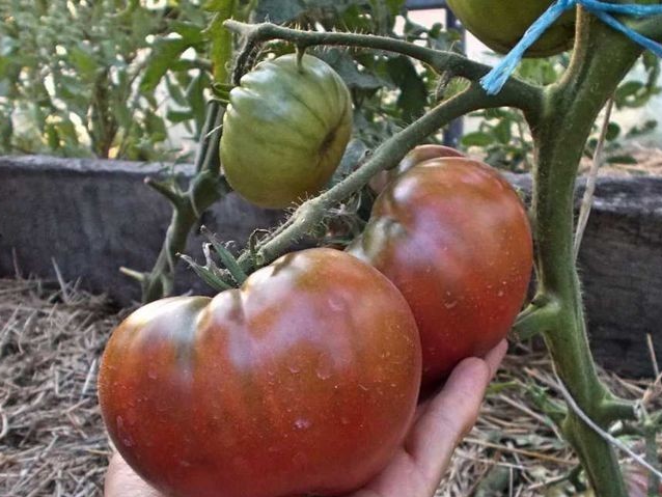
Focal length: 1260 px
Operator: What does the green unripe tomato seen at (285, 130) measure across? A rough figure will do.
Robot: 0.05 m.
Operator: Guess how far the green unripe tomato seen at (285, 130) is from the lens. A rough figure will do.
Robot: 0.51 m.
